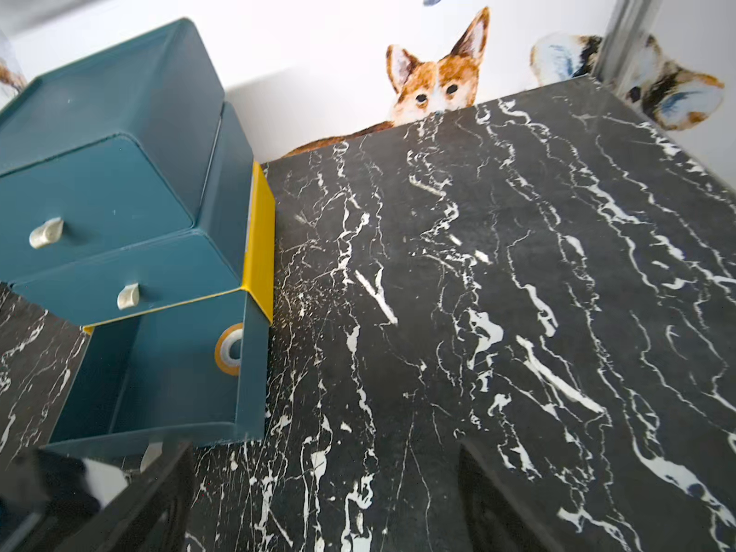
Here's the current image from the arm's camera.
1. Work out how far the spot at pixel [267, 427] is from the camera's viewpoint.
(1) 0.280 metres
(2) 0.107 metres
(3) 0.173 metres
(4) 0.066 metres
1
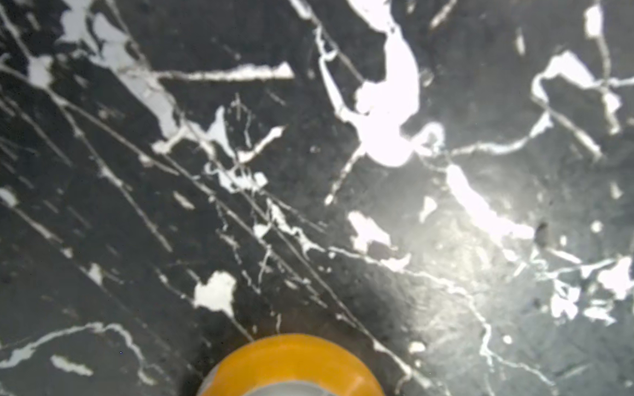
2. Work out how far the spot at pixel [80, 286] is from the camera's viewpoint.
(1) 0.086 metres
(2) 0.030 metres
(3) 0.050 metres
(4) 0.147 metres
1
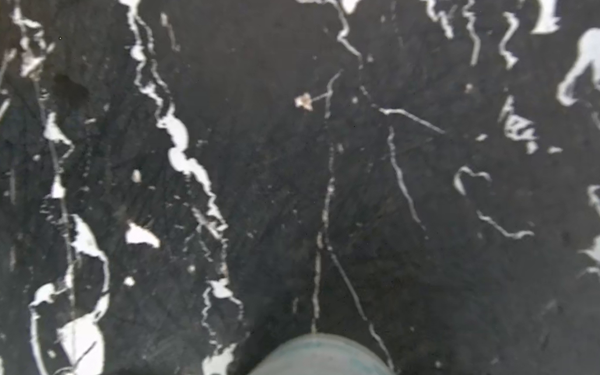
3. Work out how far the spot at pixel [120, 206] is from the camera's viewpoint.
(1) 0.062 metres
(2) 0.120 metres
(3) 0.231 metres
2
